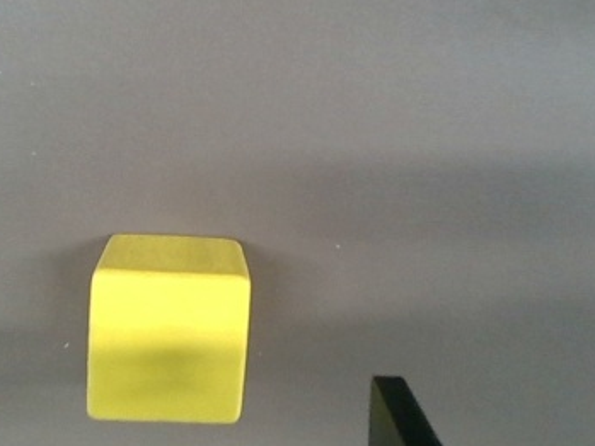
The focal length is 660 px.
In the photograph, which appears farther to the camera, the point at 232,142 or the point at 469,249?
the point at 469,249

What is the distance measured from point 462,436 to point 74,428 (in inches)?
6.18

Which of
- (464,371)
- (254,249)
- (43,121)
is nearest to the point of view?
(43,121)

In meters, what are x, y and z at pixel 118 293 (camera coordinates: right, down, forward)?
(-0.056, 0.022, 0.203)

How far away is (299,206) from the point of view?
9.92 inches

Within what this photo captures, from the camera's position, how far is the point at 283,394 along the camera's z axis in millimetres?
271

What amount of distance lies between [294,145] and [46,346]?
12.2 centimetres

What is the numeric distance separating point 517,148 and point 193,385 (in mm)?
149

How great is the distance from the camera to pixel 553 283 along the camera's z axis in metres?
0.276

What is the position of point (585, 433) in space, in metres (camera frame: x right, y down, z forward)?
(0.117, 0.086, 0.296)

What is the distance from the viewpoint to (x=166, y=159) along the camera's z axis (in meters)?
0.239

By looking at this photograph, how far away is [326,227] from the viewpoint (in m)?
0.256

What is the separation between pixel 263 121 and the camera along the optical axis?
0.241 metres

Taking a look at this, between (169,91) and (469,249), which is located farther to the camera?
(469,249)

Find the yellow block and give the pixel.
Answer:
(166, 331)

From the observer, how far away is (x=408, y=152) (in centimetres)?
25.3

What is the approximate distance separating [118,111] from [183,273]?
0.067 m

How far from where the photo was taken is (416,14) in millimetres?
240
